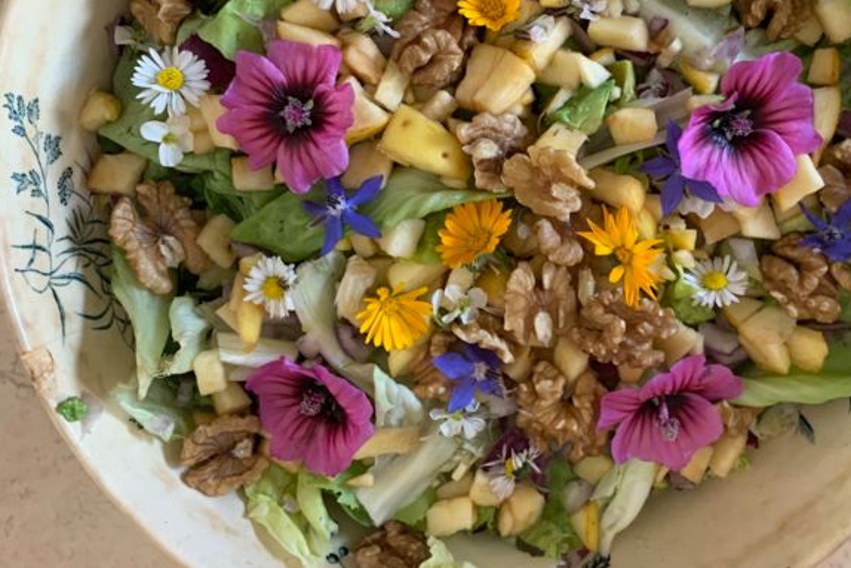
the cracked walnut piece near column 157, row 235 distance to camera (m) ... 0.47
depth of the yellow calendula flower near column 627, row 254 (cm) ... 45
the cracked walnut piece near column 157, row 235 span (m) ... 0.03
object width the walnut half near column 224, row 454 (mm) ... 21
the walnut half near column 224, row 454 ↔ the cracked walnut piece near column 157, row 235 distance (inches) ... 3
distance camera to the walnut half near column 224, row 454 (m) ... 0.48
